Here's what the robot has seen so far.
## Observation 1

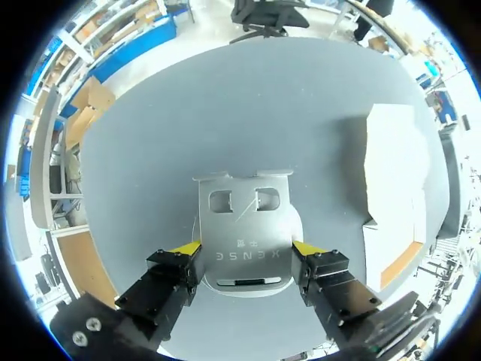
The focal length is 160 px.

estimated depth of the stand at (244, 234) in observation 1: 10.2 centimetres
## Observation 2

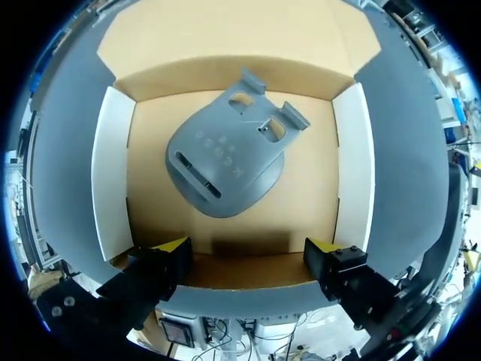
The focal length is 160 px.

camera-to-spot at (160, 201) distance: 13.9 centimetres
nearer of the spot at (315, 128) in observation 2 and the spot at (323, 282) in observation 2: the spot at (323, 282) in observation 2
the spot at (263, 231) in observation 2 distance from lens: 14.3 centimetres
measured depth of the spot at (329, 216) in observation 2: 14.5 centimetres
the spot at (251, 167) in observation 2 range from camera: 11.7 centimetres
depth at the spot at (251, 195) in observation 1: 10.6 centimetres
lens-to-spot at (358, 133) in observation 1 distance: 22.5 centimetres
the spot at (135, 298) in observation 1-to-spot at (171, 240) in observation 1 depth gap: 17.1 centimetres
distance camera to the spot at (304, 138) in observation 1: 22.3 centimetres
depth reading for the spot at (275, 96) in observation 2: 13.4 centimetres
